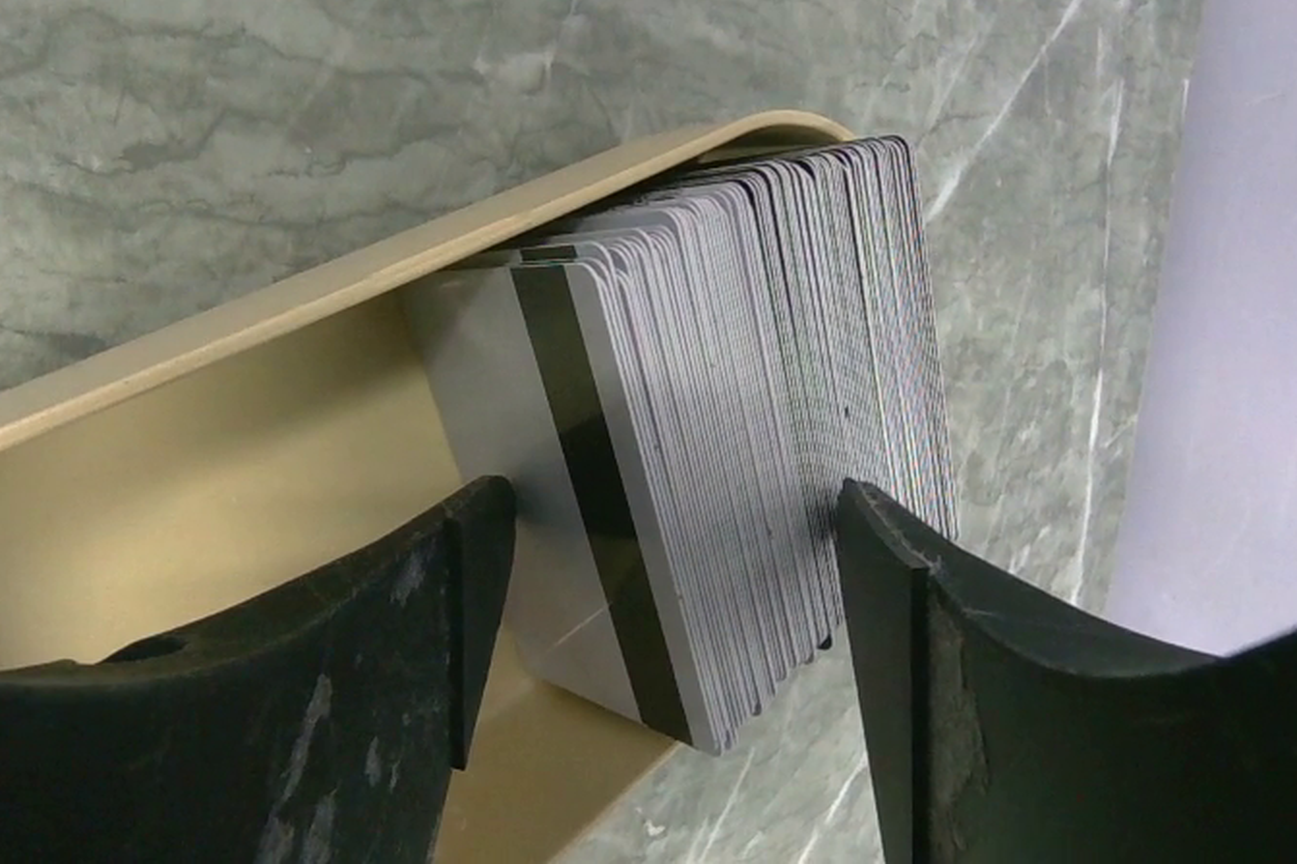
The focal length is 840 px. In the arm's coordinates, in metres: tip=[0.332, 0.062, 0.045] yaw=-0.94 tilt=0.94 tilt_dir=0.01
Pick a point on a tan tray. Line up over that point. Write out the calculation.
Tan tray: pixel (163, 478)
Where the gripper would land: (673, 501)
Gap right in the picture ≈ -0.074 m
Gap up in the picture ≈ 0.008 m
Picture right, in the arm's axes = (cos(yaw), sin(yaw)) = (cos(-0.94), sin(-0.94)) = (0.590, -0.808)
Picture up, in the arm's axes = (-sin(yaw), cos(yaw)) = (0.808, 0.590)
Move = gap right * picture right + gap up * picture up = -0.074 * (0.590, -0.808) + 0.008 * (0.808, 0.590) = (-0.037, 0.065) m
Goal = tip + move = (0.332, 0.062) + (-0.037, 0.065) = (0.295, 0.127) m
Length of the move = sqrt((-0.037)^2 + 0.065^2) = 0.075 m
Lined up before the move (within 0.02 m)? 0.075 >= 0.02, so no
